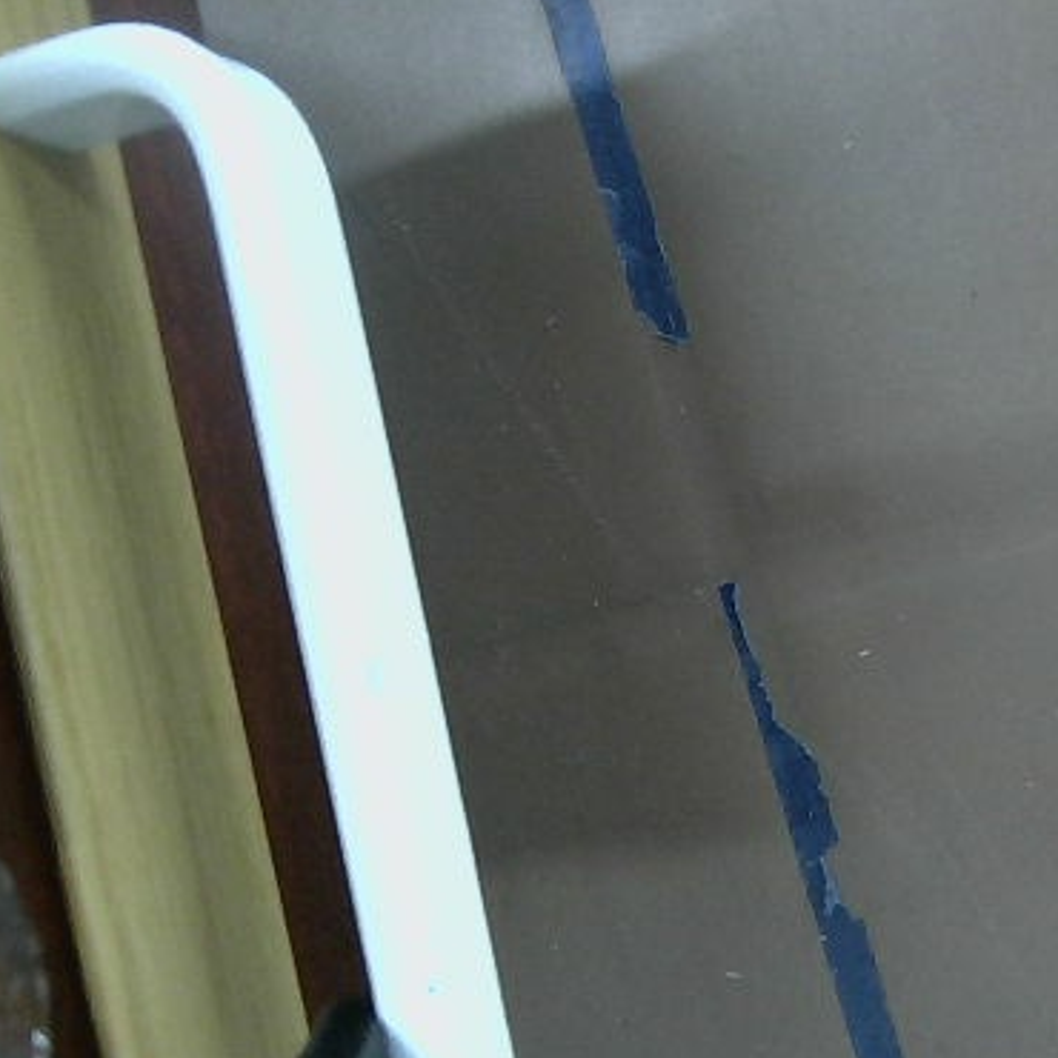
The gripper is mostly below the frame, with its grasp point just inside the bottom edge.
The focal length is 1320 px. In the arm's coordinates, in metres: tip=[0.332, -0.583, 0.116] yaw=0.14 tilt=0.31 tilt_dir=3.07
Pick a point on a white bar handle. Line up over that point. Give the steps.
White bar handle: pixel (90, 87)
Where the gripper would land: (940, 805)
Gap right in the image ~ -0.066 m
Gap up in the image ~ 0.109 m
Image right, in the arm's axes = (cos(yaw), sin(yaw)) = (cos(0.14), sin(0.14)) = (0.990, 0.140)
Image up, in the arm's axes = (-sin(yaw), cos(yaw)) = (-0.140, 0.990)
Move = gap right * image right + gap up * image up = -0.066 * (0.990, 0.140) + 0.109 * (-0.140, 0.990) = (-0.081, 0.099) m
New position = tip + move = (0.332, -0.583) + (-0.081, 0.099) = (0.251, -0.484) m
Distance to move = sqrt((-0.081)**2 + 0.099**2) = 0.128 m
Lined up before moving (within 0.02 m)? 0.128 >= 0.02, so no
